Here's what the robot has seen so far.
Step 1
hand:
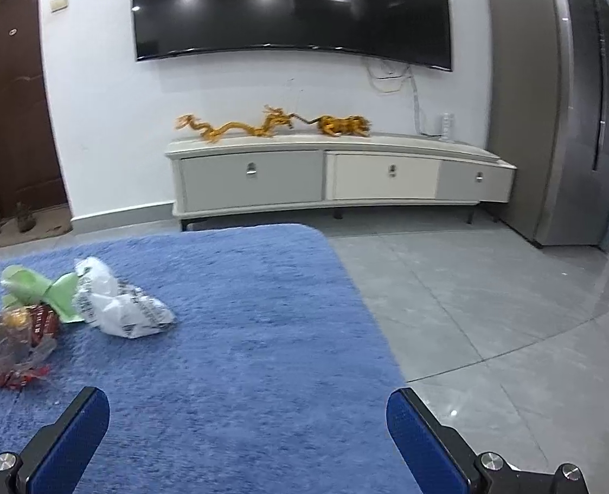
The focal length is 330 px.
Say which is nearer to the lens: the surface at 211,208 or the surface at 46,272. The surface at 46,272.
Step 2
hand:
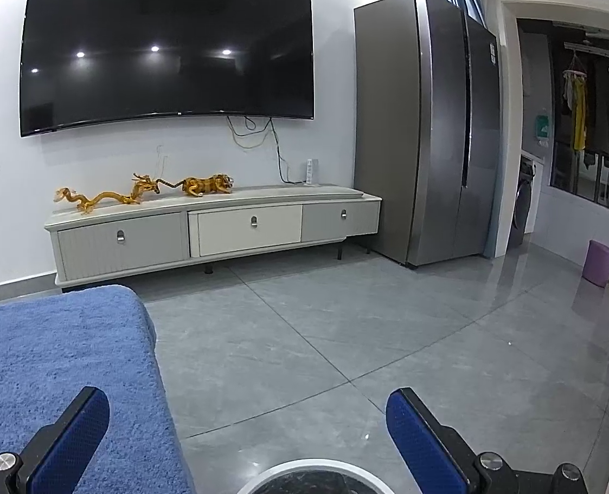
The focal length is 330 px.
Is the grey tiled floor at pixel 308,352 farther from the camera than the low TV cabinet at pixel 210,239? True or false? False.
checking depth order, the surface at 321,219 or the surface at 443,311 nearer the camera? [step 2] The surface at 443,311.
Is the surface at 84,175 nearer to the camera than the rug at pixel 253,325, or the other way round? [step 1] The rug at pixel 253,325.
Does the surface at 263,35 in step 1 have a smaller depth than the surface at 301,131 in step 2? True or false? True.
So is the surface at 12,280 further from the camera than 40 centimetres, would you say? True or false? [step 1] False.
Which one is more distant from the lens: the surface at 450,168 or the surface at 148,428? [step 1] The surface at 450,168.
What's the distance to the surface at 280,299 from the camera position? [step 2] 150.1 centimetres.
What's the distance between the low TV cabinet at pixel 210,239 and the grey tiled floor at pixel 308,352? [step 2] 74.6 centimetres.
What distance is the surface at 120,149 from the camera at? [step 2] 142.4 centimetres.
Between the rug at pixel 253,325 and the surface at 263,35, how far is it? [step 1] 145.4 centimetres.
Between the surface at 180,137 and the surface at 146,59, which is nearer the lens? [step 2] The surface at 146,59.
